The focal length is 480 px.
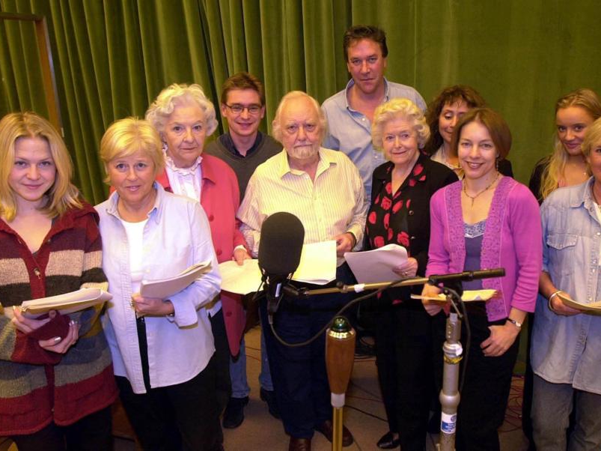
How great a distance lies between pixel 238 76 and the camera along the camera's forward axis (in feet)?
8.52

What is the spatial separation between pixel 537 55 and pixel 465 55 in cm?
41

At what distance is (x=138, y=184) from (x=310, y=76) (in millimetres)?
2043

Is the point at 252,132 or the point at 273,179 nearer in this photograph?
the point at 273,179

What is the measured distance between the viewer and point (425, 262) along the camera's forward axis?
1.97 meters

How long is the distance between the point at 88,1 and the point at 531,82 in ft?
11.6

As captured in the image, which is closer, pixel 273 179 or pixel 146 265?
pixel 146 265

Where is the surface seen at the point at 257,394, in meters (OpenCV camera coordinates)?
(-0.27, 1.07, 3.07)

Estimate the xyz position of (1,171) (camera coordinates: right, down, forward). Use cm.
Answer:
(-95, -17, 158)

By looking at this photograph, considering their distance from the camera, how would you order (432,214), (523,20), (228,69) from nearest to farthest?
(432,214)
(523,20)
(228,69)

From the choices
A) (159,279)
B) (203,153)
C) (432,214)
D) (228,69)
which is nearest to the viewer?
(159,279)

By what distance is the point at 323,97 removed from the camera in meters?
3.45

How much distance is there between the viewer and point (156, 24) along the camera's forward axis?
158 inches

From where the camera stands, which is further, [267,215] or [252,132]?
[252,132]

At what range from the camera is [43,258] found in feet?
5.19

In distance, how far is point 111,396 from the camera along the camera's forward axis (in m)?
1.75

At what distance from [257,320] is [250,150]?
5.59 feet

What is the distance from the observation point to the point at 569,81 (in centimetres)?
280

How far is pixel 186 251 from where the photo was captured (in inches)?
69.8

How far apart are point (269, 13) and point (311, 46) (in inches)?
17.0

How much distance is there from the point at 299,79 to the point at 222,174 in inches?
59.2

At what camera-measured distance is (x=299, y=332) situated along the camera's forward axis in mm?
2199

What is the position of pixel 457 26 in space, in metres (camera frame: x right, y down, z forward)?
(0.98, -1.24, 2.98)
